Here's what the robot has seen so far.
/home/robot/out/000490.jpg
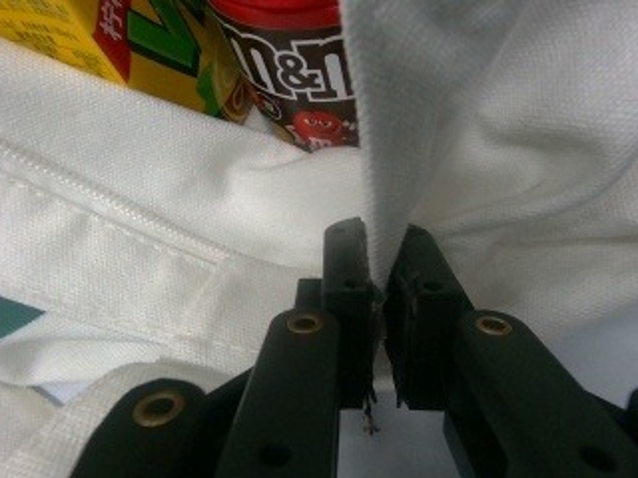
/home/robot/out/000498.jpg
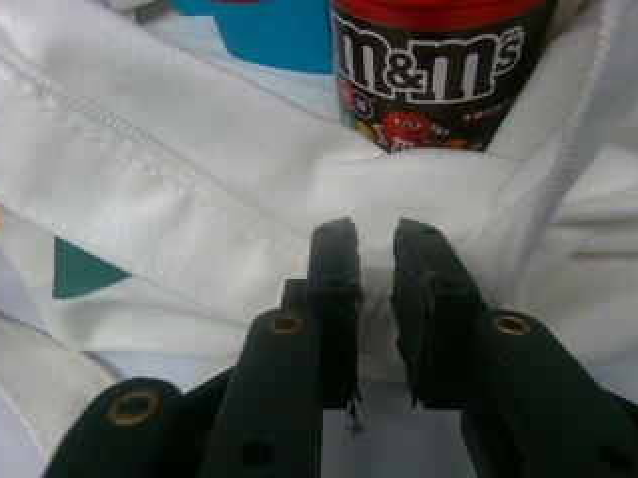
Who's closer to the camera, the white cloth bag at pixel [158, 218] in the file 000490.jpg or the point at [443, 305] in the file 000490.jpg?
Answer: point at [443, 305] in the file 000490.jpg
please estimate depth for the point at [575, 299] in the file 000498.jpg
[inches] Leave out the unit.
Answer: 3.8
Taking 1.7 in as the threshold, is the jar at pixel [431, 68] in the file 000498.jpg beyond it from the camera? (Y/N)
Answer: Y
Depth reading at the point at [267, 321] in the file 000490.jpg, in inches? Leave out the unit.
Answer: 3.6
